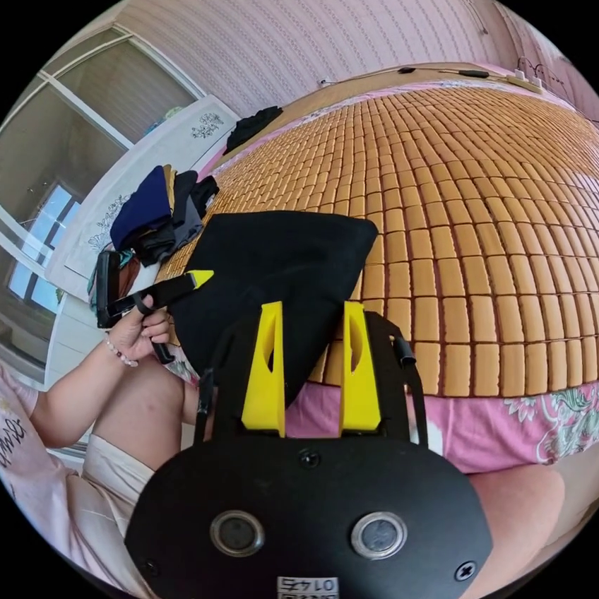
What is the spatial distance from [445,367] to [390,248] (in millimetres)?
130

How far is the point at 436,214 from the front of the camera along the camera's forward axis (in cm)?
17.8

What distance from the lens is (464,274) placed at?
0.140 m

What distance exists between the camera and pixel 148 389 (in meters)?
0.361

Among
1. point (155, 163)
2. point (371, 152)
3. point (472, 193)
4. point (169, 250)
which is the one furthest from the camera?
point (155, 163)

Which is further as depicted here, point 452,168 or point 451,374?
point 452,168

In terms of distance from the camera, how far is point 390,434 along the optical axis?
0.166 feet

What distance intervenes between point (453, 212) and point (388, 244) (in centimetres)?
8.8

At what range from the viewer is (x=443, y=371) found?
0.121m

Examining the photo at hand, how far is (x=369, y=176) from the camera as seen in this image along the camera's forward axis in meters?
0.268

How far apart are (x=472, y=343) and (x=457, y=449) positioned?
8.7 centimetres

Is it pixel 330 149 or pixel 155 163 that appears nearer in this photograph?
pixel 330 149

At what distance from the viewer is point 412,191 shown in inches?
8.27

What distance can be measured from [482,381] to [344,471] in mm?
140

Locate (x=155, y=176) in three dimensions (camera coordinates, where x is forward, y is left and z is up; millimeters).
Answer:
(541, 535, 449)

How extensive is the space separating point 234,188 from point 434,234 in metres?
0.601

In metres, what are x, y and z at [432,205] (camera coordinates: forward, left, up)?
(0.185, -0.154, 0.111)

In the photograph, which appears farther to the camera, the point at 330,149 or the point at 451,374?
the point at 330,149

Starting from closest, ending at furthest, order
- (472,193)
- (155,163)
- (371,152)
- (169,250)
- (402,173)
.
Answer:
(472,193) → (402,173) → (371,152) → (169,250) → (155,163)

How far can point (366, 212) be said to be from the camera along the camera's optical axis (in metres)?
0.238

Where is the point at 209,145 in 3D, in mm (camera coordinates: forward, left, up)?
(1190, 716, 1189)

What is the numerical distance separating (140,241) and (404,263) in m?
0.729

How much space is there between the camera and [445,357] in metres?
0.125
